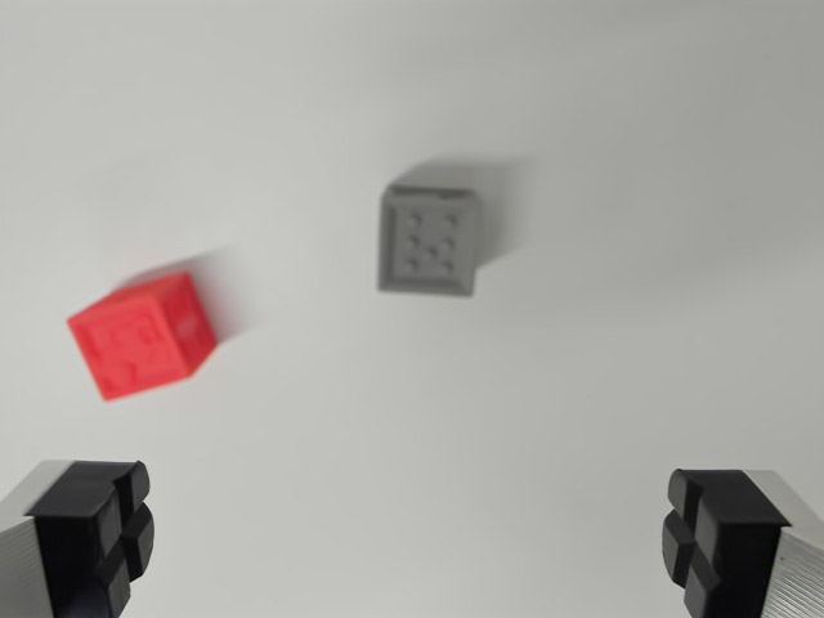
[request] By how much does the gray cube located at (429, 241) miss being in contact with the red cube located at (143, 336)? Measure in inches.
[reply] 4.7
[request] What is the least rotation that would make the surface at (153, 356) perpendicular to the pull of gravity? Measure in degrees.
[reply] 4
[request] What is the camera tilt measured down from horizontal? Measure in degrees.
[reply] 73
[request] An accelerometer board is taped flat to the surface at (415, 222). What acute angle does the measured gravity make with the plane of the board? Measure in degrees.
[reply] 85
